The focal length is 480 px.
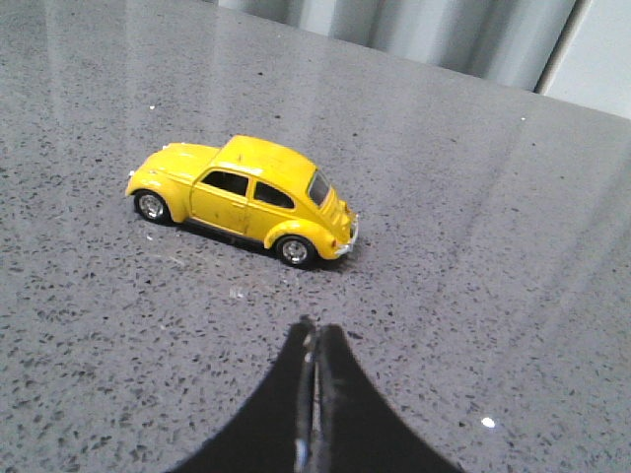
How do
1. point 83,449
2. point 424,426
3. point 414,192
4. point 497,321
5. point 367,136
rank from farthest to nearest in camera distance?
point 367,136, point 414,192, point 497,321, point 424,426, point 83,449

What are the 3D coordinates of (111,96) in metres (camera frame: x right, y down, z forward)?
(-0.138, -0.086, 0.324)

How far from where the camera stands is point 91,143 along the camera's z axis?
0.881ft

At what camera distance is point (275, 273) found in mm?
213

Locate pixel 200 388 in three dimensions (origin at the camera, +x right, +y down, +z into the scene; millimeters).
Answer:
(-39, 53, 159)

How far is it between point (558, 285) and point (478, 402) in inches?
4.21

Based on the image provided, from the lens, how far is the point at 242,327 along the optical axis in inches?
7.25

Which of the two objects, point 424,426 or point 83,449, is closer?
point 83,449

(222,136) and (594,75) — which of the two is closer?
(222,136)

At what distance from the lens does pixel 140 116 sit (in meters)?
0.308

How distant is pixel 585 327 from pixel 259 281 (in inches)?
6.12

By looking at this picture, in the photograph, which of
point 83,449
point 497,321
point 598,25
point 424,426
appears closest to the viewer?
point 83,449

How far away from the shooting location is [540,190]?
1.156 feet

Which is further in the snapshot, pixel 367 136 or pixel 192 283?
pixel 367 136

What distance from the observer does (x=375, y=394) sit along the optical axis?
81mm

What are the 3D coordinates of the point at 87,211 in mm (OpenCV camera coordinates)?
(-105, -7, 220)

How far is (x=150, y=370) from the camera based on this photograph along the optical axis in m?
0.161

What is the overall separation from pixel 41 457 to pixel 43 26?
1.264 ft

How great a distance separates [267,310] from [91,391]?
68 mm

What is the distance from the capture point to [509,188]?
342 millimetres

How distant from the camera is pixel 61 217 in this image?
0.699ft

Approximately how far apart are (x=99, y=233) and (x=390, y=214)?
15.3cm
